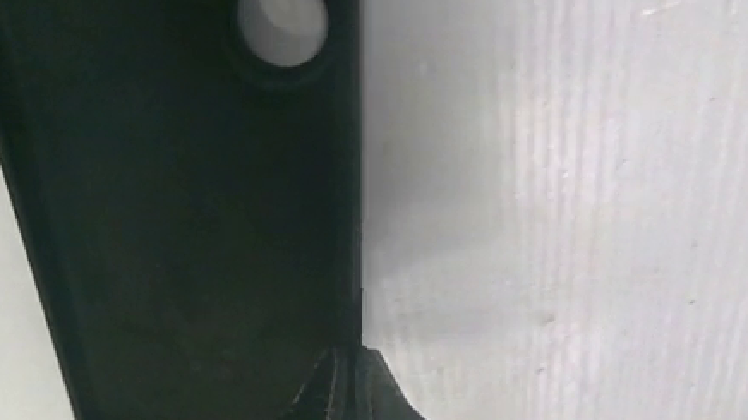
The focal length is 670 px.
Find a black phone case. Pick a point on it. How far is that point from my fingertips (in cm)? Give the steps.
Where the fingertips would meet: pixel (350, 362), depth ~ 14.9 cm
Black phone case: pixel (180, 172), depth ~ 14.8 cm
Forward = object depth - fingertip depth = 14.8 - 14.9 = -0.1 cm
Right of the fingertips ~ -3.7 cm
Down from the fingertips ~ -4.2 cm
Distance = sqrt(forward**2 + right**2 + down**2) = sqrt((-0.1)**2 + (-3.7)**2 + (-4.2)**2) = 5.6 cm
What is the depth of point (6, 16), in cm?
13.3
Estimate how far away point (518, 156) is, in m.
0.146
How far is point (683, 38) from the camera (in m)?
0.130
